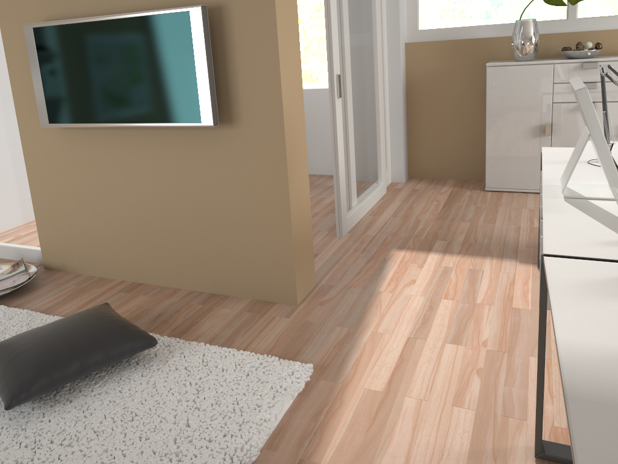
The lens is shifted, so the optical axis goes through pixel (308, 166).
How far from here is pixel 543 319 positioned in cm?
157

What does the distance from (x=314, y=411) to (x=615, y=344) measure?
1.22 meters

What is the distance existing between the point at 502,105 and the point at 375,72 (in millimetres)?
1085

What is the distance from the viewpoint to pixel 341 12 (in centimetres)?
364

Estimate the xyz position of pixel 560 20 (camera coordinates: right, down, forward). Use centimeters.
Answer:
(214, -123, 451)

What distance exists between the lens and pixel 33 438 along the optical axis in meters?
1.87

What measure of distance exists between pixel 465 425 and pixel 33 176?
2.86 meters

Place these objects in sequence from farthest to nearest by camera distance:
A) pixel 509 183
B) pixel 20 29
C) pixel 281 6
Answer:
pixel 509 183, pixel 20 29, pixel 281 6

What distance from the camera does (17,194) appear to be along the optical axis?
3584 mm

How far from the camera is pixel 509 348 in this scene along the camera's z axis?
90.0 inches

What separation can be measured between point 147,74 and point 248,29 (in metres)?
0.58

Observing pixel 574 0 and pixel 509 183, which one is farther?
pixel 509 183

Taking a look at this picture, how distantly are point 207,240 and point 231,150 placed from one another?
0.55m

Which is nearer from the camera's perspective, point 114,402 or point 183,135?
point 114,402

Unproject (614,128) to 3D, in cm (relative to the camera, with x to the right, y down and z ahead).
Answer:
(237, -29, 413)

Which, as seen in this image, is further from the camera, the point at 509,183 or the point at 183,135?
the point at 509,183

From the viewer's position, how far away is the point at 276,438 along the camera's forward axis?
184 cm

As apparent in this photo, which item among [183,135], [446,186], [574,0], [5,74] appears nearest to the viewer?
[183,135]

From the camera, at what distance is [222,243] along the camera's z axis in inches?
114

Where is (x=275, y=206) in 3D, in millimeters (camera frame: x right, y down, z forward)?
(-171, 207, 2708)

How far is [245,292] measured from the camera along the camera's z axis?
2903 millimetres

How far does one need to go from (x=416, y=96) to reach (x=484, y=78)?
2.10 feet

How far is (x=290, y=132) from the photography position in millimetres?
2651
